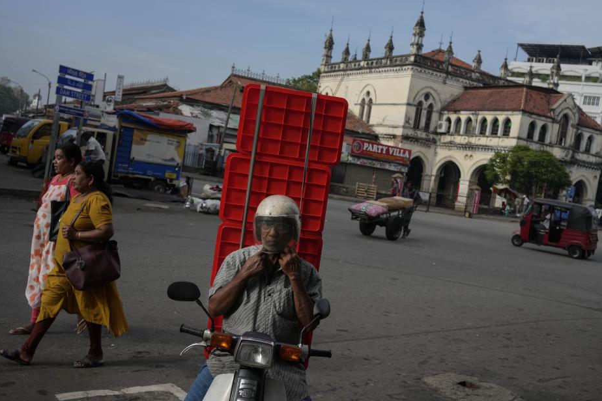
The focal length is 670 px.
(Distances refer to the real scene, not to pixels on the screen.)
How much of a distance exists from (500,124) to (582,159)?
396 inches

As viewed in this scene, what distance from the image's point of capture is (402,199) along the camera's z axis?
18.6 m

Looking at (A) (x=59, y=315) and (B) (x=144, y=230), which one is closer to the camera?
(A) (x=59, y=315)

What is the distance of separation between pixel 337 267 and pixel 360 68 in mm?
50754

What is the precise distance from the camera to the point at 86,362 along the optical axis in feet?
16.7

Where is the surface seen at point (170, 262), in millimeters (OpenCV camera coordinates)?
(-1986, 936, 10102)

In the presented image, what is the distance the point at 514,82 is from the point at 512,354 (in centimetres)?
6211

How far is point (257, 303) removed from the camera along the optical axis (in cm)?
315

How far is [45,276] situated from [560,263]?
15.5 m

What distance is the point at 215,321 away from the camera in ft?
14.3

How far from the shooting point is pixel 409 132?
55.7 metres

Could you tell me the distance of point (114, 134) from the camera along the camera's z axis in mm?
22934

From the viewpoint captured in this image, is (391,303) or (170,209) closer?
(391,303)

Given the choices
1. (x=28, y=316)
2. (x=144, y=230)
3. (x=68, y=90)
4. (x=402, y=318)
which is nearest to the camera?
(x=28, y=316)

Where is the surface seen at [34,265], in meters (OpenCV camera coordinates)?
(-2.31, 0.56, 5.76)

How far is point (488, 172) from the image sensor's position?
50005mm

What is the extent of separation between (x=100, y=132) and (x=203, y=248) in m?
12.3

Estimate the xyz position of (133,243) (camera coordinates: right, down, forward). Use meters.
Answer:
(-2.89, 0.74, 11.50)

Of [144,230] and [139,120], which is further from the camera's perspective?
[139,120]

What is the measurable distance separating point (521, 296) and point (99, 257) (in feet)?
26.2

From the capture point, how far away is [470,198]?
51590 millimetres

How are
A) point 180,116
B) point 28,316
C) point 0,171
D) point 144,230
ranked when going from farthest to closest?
1. point 180,116
2. point 0,171
3. point 144,230
4. point 28,316

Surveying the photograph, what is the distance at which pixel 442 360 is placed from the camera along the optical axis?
6.49 m
